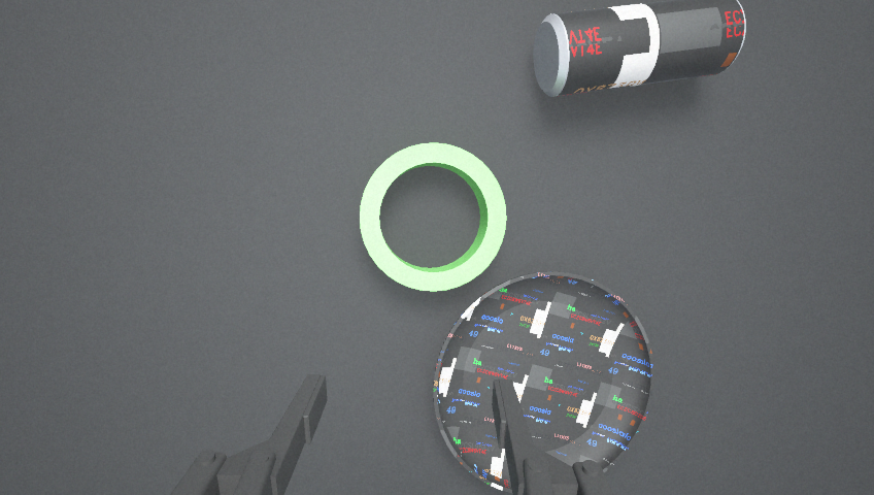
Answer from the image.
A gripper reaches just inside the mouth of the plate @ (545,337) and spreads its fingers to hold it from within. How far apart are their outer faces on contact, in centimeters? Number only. 17
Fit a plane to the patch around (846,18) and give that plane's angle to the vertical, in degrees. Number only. 90
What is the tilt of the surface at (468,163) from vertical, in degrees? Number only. 90
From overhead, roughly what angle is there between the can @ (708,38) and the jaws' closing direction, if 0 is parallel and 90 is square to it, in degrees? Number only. 11
